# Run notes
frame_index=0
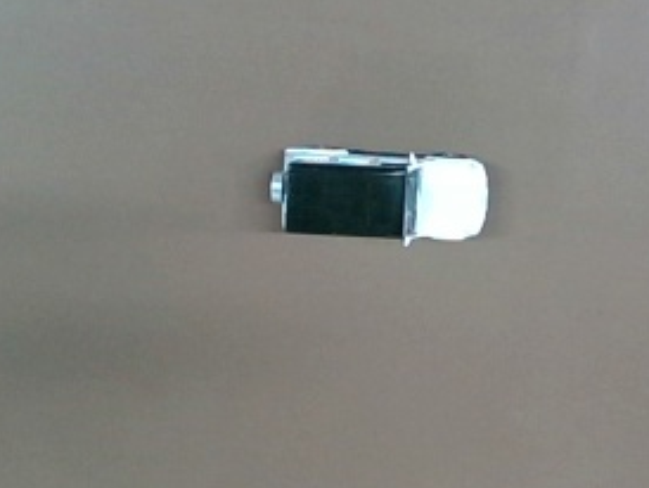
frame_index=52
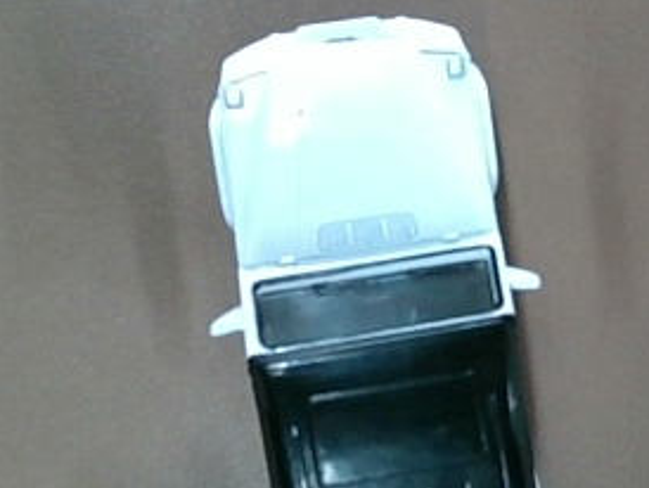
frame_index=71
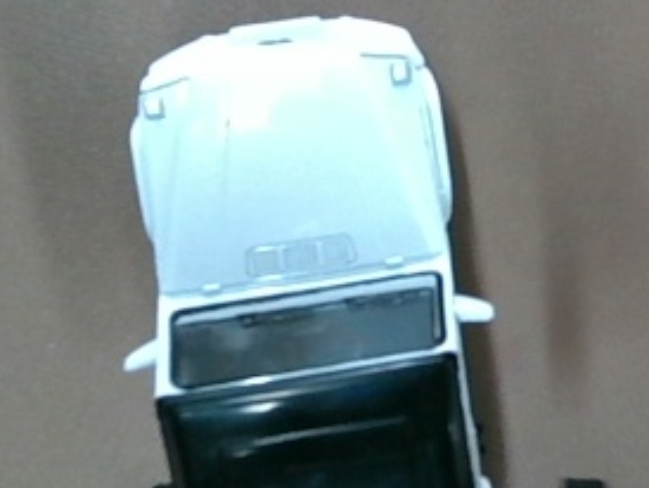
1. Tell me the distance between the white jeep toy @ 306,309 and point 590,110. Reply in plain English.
The white jeep toy @ 306,309 and point 590,110 are 70mm apart.
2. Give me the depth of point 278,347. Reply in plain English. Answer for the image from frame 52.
Point 278,347 sits 153mm from the camera.
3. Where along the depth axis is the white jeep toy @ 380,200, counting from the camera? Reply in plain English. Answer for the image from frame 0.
The distance between the lens and the white jeep toy @ 380,200 is 546mm.
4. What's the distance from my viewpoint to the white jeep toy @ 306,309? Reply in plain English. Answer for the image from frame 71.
From where the picture was taken, the white jeep toy @ 306,309 is about 142mm away.
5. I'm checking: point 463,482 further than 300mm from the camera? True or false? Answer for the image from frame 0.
True.
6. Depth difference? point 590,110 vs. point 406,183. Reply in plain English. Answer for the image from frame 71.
Point 590,110 is more remote from the camera than point 406,183 by 23mm.
